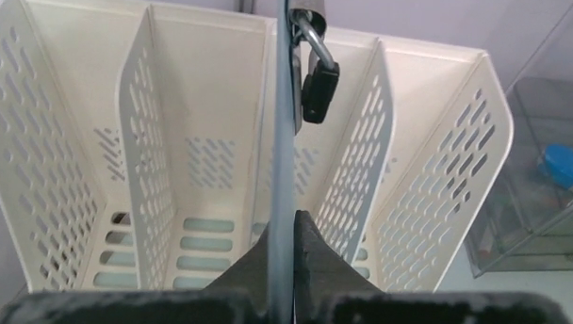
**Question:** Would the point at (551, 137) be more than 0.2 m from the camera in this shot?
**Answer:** yep

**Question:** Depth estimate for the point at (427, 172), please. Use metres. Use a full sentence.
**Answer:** The distance between the lens and the point at (427, 172) is 0.350 m.

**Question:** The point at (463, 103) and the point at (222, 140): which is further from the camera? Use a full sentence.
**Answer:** Between the point at (463, 103) and the point at (222, 140), the one lying at greater depth is the point at (222, 140).

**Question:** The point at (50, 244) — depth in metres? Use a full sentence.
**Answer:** Looking through the camera, the point at (50, 244) is about 0.329 m away.

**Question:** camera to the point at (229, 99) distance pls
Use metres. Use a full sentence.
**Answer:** In this image, the depth of the point at (229, 99) is roughly 0.325 m.

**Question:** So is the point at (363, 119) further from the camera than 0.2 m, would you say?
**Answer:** yep

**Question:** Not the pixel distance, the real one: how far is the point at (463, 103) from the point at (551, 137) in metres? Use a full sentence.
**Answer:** The 3D distance between the point at (463, 103) and the point at (551, 137) comes to 0.189 m.

